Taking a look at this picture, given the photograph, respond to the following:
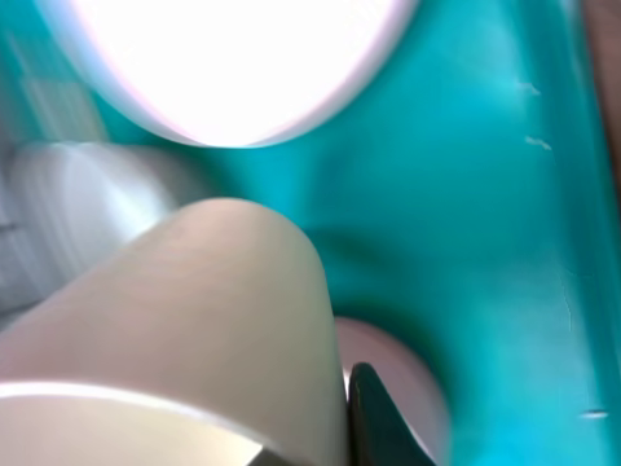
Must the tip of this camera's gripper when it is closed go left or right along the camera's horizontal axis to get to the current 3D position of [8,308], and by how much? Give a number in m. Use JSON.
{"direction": "left", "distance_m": 0.196}

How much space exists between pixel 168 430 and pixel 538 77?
14.5 centimetres

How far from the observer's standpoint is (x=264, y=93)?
0.189 metres

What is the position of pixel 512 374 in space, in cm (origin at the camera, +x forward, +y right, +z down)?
(17.2, 8.6, 6.0)

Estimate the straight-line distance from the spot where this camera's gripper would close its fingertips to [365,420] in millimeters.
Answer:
28

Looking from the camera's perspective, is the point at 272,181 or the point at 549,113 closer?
the point at 549,113

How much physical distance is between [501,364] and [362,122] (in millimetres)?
118

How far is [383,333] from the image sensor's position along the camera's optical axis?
203 mm

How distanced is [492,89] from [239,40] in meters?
0.111

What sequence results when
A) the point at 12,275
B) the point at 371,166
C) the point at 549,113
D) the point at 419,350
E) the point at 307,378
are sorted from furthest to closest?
1. the point at 12,275
2. the point at 419,350
3. the point at 371,166
4. the point at 549,113
5. the point at 307,378

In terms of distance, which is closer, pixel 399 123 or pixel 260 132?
pixel 399 123

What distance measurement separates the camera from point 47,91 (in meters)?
0.275

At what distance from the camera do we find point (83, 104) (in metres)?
0.269

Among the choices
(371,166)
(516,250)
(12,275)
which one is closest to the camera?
(516,250)

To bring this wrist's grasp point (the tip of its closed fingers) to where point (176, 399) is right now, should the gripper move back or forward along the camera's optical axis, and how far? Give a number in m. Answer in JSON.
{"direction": "back", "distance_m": 0.037}

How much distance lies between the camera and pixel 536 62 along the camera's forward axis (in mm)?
127

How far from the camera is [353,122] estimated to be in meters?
0.172

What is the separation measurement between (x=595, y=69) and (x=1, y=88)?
32.8 cm

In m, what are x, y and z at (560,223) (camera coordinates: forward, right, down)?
(0.140, 0.088, -0.003)

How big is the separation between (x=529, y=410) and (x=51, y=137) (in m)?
0.321

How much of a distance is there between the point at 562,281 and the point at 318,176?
0.109 metres

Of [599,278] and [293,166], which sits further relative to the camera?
[293,166]

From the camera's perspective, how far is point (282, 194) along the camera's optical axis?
20.9 cm

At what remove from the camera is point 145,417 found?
0.101 m

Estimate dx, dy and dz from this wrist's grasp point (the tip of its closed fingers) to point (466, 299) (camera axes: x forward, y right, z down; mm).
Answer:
(77, 59, -6)

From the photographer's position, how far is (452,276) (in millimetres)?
172

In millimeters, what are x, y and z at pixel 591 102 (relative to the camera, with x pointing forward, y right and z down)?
(122, 87, -40)
